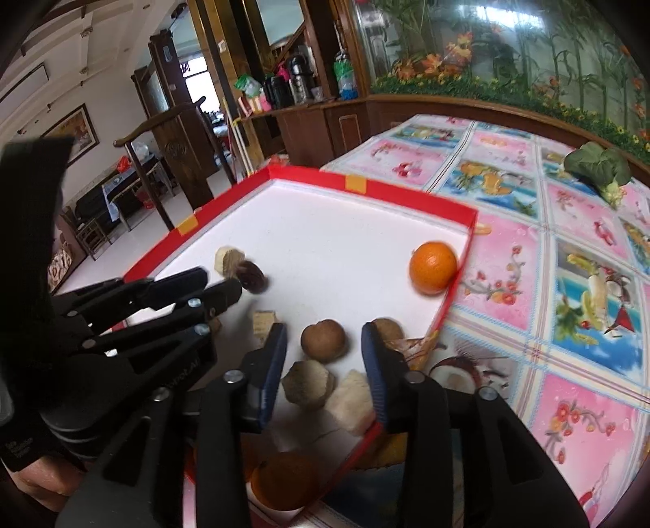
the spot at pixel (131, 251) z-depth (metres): 2.160
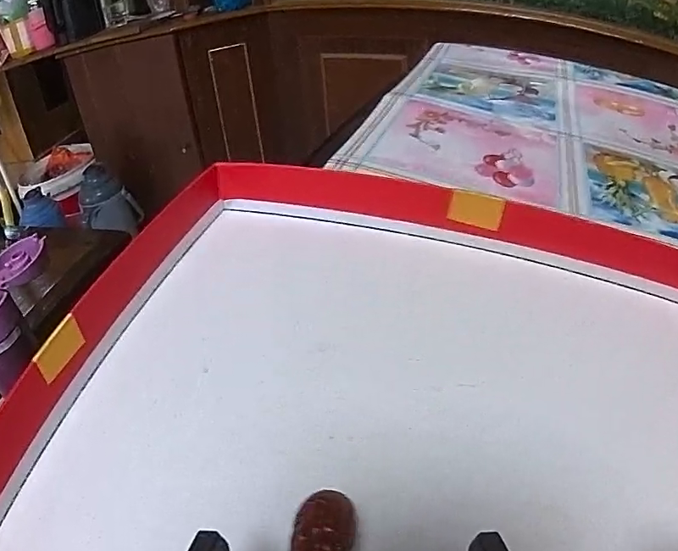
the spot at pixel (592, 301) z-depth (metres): 0.220
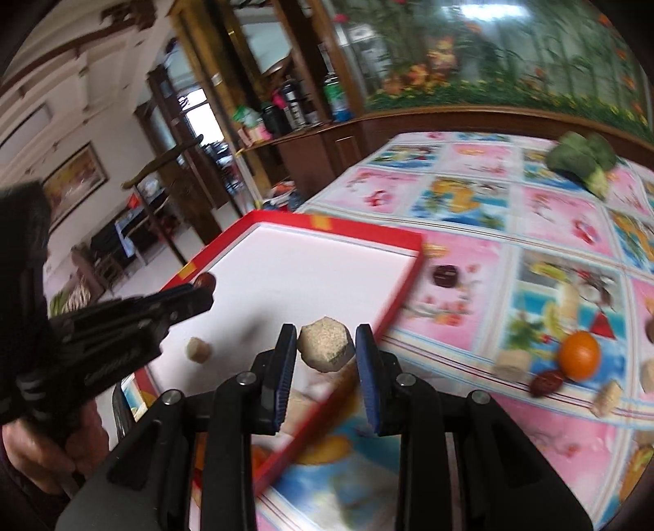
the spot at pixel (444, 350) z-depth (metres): 0.156
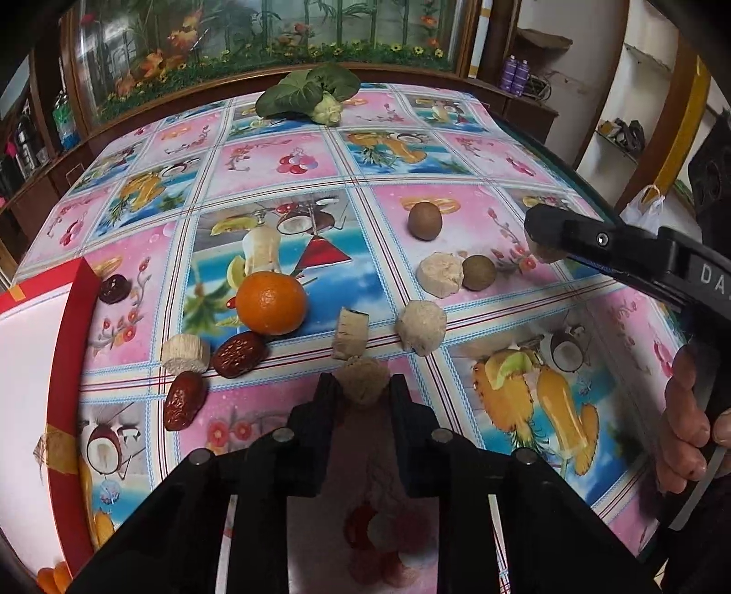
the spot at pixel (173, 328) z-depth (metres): 0.139
